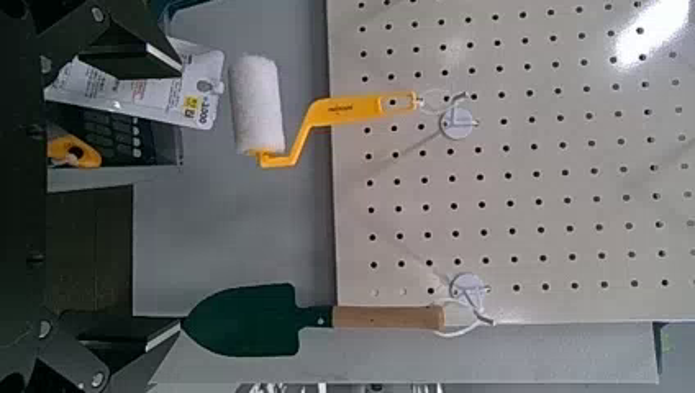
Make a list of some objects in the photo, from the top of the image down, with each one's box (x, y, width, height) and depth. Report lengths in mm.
white pegboard: [328, 0, 367, 323], 364 mm
yellow handled tool: [231, 56, 187, 113], 290 mm

